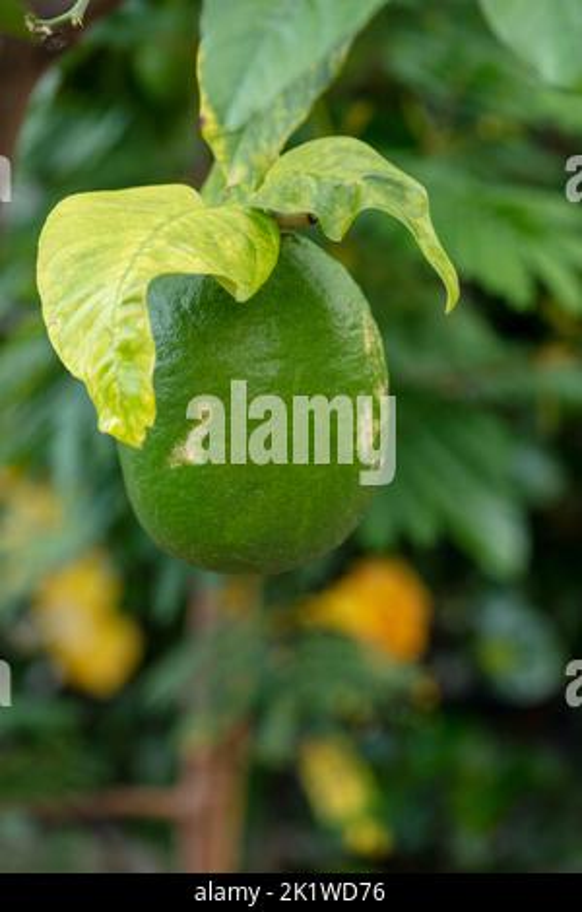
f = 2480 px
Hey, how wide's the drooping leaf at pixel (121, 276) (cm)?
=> 4.6 cm
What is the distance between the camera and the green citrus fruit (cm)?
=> 57.3 cm
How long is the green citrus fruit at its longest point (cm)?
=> 7.9 cm
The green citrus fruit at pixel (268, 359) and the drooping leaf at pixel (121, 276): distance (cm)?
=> 5.5 cm
